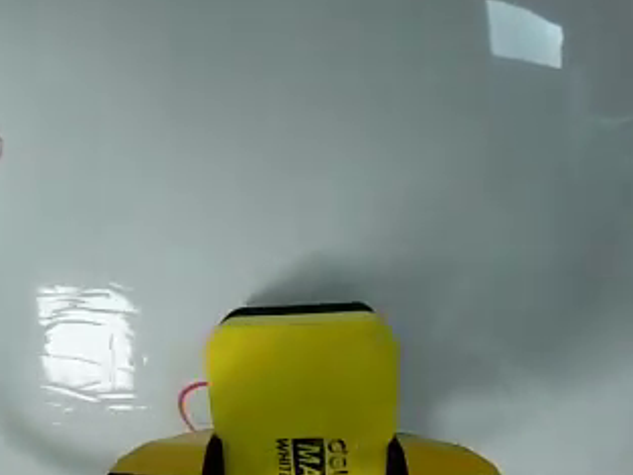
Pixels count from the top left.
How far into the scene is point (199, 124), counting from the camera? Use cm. 13.4 cm
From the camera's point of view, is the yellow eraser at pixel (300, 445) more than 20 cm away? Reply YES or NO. NO
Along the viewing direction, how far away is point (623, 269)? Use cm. 14.1 cm
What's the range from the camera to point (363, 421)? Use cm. 9.5 cm
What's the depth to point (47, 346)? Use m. 0.135 m
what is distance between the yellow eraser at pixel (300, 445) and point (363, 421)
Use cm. 1.6 cm
